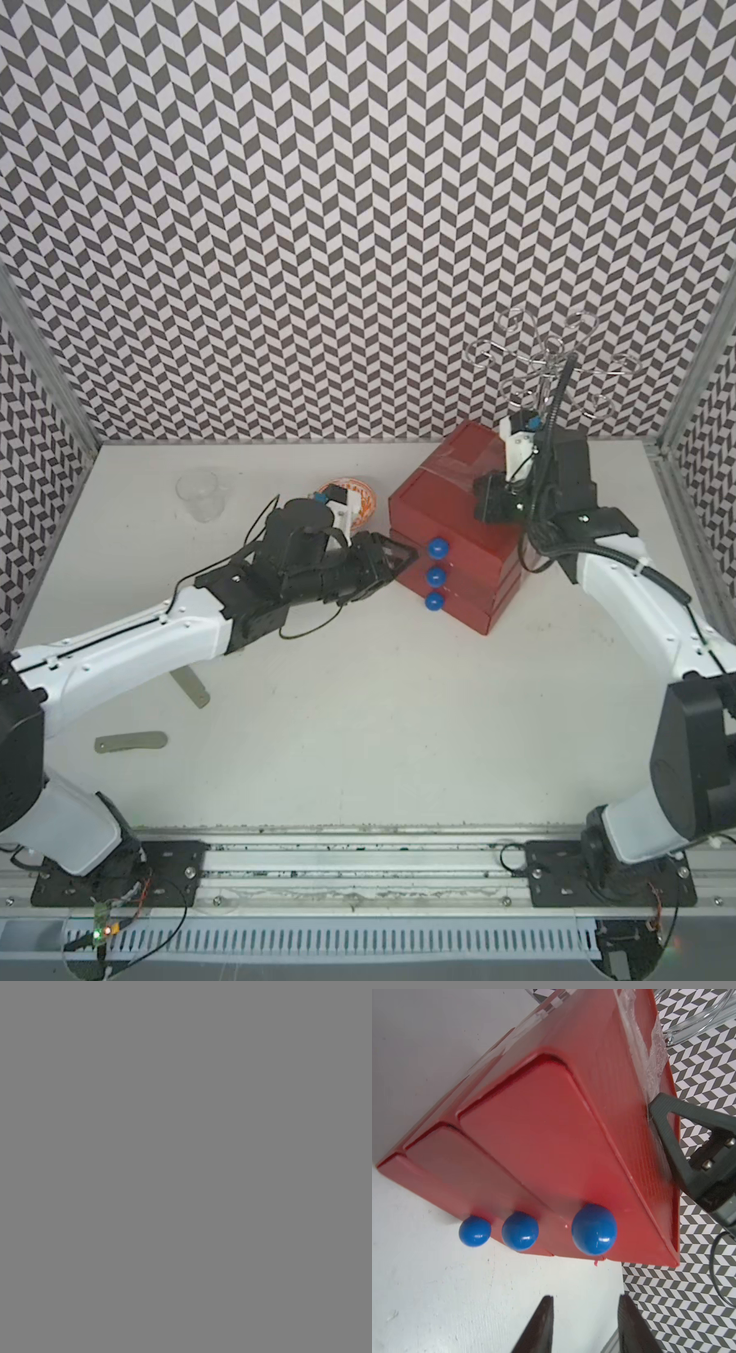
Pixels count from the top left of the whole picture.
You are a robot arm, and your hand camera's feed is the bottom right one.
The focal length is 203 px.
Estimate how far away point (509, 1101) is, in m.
0.08
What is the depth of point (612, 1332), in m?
0.54
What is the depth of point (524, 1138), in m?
0.10
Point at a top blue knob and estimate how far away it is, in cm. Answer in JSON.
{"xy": [594, 1229], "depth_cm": 12.4}
